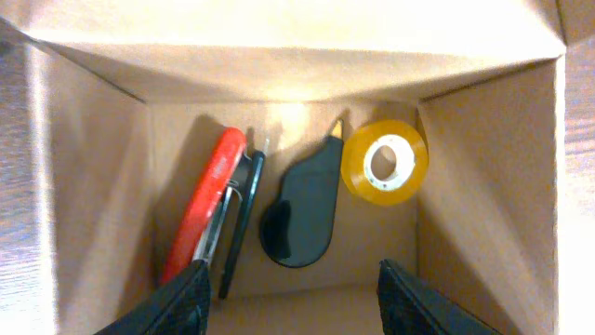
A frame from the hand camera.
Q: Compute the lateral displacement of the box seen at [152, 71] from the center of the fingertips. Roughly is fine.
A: left: 0.06 m
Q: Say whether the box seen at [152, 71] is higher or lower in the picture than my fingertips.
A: higher
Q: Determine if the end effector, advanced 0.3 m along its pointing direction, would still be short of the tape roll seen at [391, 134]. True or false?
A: false
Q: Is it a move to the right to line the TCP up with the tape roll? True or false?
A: true
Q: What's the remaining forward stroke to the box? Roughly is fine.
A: 0.06 m
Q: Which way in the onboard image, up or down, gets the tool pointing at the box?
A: up
